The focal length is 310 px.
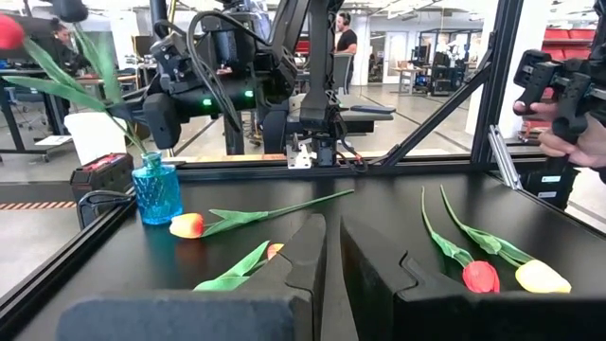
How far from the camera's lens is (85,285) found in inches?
13.61

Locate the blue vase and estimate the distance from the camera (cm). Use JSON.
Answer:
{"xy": [157, 192], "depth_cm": 46.1}

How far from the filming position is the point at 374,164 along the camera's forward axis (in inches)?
26.42

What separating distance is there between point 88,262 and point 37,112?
4.626 meters

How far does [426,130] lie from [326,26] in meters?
0.297

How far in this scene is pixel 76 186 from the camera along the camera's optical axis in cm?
189.4

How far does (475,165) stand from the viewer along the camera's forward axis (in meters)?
0.688

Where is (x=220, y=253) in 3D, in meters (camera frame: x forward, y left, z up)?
(0.405, 0.113, -0.106)

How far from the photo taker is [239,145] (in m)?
2.299

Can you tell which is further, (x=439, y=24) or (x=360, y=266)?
(x=439, y=24)

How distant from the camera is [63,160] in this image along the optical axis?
3222mm

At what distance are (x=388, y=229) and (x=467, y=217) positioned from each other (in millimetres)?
141

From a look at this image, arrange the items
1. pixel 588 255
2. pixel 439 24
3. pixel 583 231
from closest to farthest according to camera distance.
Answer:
pixel 588 255
pixel 583 231
pixel 439 24

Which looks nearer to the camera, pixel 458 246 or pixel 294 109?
pixel 458 246

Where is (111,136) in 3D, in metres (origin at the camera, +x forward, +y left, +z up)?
(2.546, 1.628, 0.305)

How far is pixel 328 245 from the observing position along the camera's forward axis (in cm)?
42.1

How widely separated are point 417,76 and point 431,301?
515.2cm

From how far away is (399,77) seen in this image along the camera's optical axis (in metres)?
4.633
